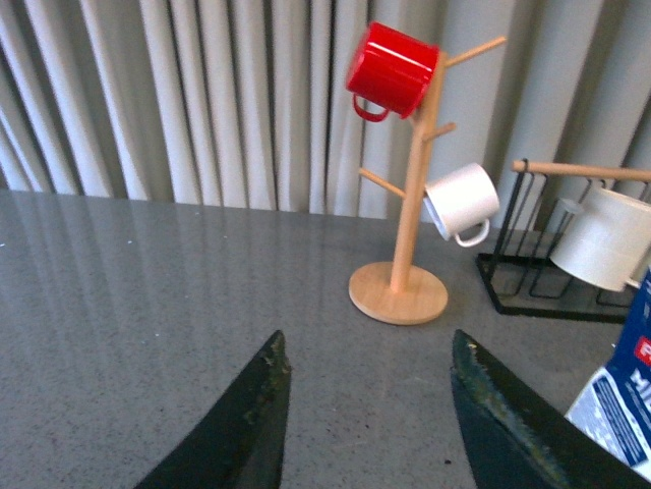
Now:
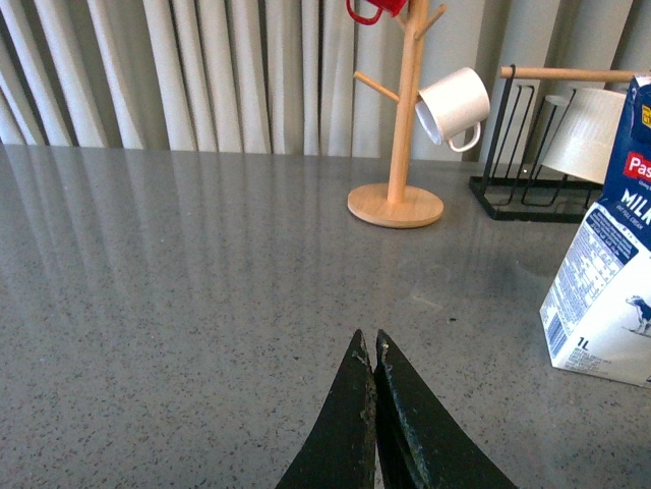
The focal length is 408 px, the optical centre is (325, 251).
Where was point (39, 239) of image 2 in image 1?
[33, 329]
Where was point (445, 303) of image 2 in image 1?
[441, 437]
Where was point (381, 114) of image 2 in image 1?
[390, 179]
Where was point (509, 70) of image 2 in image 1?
[521, 165]
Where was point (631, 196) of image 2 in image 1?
[641, 379]
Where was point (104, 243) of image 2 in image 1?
[98, 337]
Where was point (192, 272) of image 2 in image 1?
[184, 382]
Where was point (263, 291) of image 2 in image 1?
hidden
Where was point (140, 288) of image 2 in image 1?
[129, 405]
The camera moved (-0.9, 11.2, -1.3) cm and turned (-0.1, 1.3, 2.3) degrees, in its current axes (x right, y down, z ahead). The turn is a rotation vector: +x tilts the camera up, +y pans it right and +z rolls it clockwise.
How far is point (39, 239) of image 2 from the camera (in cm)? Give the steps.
In image 1: (33, 329)
Lens distortion: small
Without the rotation = (33, 329) rotated by (0.1, -1.3, -2.3) degrees = (22, 342)
Parallax in y = 342 - 239 = 103 px
Pixels from centre = 342 - 251 = 91 px
Depth = (focal length * move down - pixels from centre * move ahead) / parallax = (408 * 11.2 - 91 * (-1.3)) / 103 = (4569.6 - (-118.3)) / 103 = 4687.9 / 103 = 45.5 cm
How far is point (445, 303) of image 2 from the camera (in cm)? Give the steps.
In image 1: (441, 437)
Lens distortion: small
Without the rotation = (441, 437) rotated by (0.1, -1.3, -2.3) degrees = (438, 430)
Parallax in y = 430 - 303 = 127 px
Pixels from centre = 430 - 251 = 179 px
Depth = (focal length * move down - pixels from centre * move ahead) / parallax = (408 * 11.2 - 179 * (-1.3)) / 127 = (4569.6 - (-232.7)) / 127 = 4802.3 / 127 = 37.8 cm
